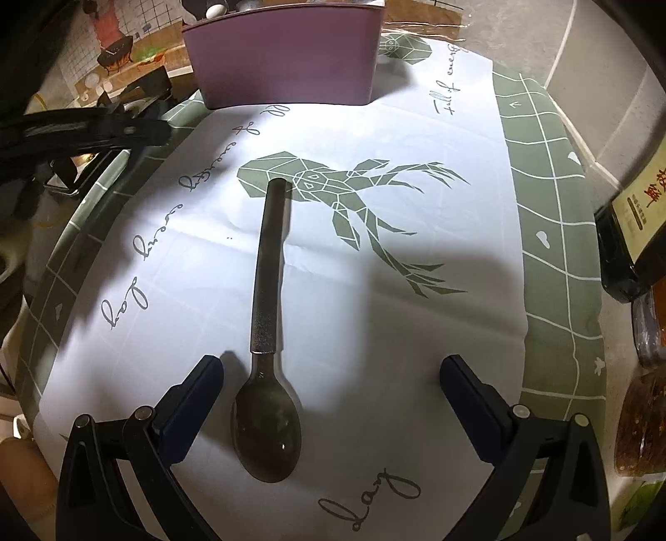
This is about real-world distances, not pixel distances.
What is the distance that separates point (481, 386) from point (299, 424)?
0.255 ft

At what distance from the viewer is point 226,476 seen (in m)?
0.088

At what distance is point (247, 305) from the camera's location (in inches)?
4.84

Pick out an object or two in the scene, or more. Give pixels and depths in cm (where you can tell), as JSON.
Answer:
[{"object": "long black handle", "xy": [269, 333], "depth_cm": 11.5}, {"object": "yellow label", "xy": [633, 233]}]

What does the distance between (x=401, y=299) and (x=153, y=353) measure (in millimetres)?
137

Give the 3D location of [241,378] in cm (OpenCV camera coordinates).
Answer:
(-4.2, 4.5, 10.9)

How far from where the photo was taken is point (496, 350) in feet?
0.367

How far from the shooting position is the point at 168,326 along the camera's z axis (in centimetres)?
11.8

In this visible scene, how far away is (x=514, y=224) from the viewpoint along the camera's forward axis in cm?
14.6

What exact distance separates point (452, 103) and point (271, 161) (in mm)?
218

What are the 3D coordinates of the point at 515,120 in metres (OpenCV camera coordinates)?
(0.204, -0.179, 0.185)

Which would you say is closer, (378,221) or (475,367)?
(475,367)

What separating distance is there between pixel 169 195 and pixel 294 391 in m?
0.162

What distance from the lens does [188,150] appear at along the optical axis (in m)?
0.179

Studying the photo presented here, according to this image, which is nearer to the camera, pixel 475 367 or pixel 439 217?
pixel 475 367

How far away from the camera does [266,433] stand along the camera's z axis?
9.4 centimetres

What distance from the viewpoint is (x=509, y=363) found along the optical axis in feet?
0.356
